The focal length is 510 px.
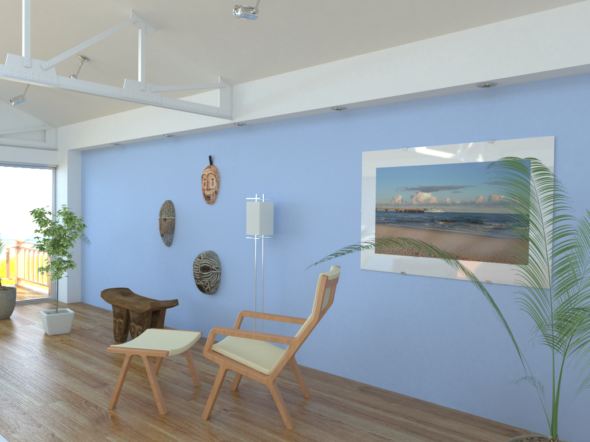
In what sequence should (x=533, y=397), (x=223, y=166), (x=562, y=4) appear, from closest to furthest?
(x=562, y=4)
(x=533, y=397)
(x=223, y=166)

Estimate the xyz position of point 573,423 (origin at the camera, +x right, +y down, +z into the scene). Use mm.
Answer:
(1666, 1215, 3056)

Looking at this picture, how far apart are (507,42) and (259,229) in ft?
8.02

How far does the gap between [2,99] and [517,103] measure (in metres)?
6.60

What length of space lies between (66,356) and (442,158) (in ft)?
12.3

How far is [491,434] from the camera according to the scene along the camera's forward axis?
3161 mm

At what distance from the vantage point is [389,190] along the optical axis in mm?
3903

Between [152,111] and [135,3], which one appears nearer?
[135,3]

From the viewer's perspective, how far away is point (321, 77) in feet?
13.4

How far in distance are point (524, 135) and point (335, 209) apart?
1.58 m

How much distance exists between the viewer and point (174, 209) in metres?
5.84

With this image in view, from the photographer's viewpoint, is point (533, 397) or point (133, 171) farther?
point (133, 171)

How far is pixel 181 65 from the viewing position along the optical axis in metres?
4.72

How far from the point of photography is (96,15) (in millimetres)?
4286

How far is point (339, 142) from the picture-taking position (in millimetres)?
4236

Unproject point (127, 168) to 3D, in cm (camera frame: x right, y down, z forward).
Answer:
(-216, -67, 656)

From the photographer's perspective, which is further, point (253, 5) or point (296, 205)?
point (296, 205)

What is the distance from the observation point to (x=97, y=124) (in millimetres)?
6675

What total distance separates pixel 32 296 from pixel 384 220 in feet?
18.9

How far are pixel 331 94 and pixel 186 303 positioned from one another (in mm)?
2941

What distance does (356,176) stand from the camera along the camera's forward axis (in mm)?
4115

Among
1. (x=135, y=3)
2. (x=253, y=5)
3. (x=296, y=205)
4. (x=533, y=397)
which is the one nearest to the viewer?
(x=533, y=397)

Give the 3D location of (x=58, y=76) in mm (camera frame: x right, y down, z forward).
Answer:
(-1690, -1031, 3650)
